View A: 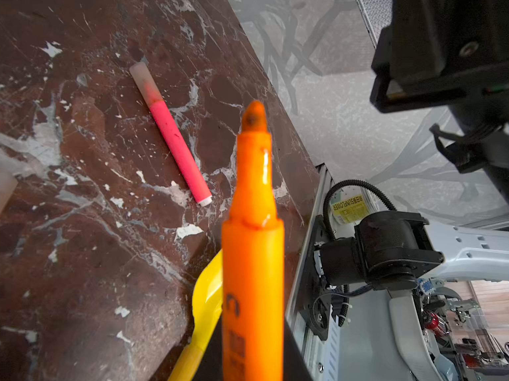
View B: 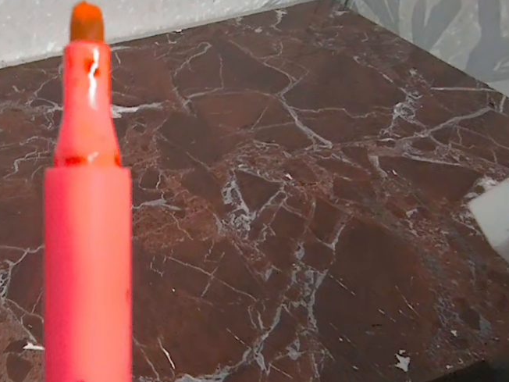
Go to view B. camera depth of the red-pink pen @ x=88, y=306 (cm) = 7
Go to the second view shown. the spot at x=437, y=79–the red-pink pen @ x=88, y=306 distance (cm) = 67
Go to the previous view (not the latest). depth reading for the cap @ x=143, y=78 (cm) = 20
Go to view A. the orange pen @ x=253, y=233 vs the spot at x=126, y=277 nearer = orange pen @ x=253, y=233
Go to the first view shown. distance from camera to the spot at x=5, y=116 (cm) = 13
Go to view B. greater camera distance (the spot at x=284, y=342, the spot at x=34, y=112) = spot at x=34, y=112
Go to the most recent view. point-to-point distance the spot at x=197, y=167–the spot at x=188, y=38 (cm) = 22
